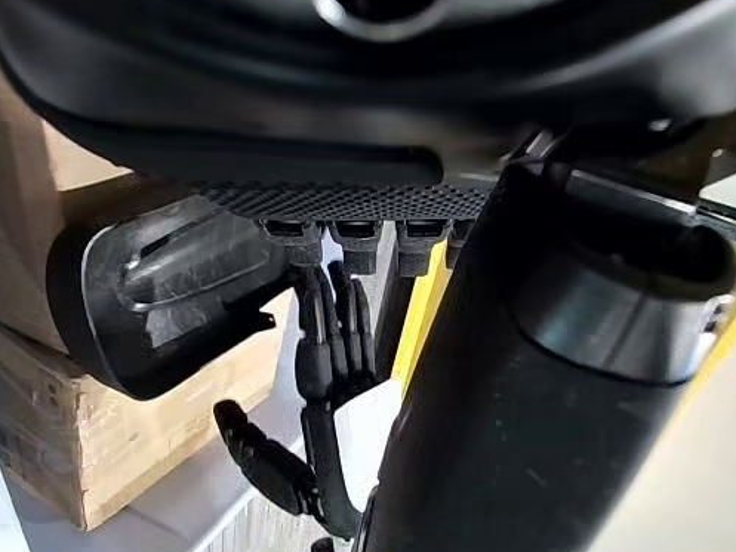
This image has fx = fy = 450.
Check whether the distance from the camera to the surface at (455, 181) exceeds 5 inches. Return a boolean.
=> False
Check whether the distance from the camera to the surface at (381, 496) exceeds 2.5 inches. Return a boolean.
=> True
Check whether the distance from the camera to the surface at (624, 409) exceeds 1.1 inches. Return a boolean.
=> True
